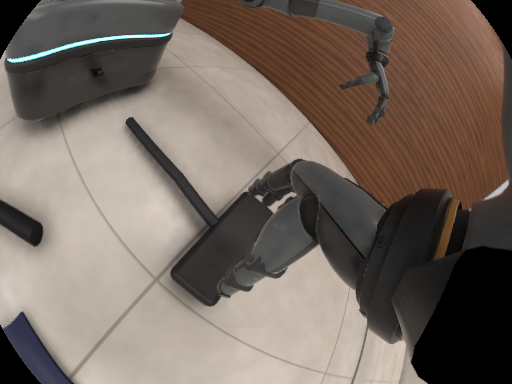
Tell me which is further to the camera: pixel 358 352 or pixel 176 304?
pixel 358 352

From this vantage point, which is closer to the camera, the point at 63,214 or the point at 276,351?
the point at 63,214

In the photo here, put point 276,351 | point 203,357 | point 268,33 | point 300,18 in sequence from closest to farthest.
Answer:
point 203,357
point 276,351
point 300,18
point 268,33

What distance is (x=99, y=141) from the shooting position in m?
0.229

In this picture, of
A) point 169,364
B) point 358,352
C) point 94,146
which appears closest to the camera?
point 169,364

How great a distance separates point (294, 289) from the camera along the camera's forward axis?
0.351 m

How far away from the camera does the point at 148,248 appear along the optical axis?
22.4 cm

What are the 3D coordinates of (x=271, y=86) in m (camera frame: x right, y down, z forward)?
(0.096, -0.655, 0.940)

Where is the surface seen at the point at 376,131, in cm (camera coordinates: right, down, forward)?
(72.5, -36.4, 82.7)

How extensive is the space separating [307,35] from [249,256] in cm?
116.5

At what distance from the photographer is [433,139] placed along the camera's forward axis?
2.069ft

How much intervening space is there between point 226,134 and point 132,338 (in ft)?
1.630

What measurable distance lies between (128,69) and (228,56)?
0.828 m

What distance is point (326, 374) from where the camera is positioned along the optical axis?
25.7 cm

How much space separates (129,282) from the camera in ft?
0.592

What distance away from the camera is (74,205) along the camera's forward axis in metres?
0.165

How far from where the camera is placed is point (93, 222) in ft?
0.592

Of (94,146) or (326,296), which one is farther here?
(326,296)

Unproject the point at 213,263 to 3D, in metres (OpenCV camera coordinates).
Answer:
(-0.060, 0.102, 0.228)

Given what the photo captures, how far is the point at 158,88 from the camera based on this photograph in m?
0.381

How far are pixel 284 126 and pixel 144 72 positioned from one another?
588 mm

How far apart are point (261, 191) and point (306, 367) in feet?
1.440

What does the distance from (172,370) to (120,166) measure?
0.353 metres
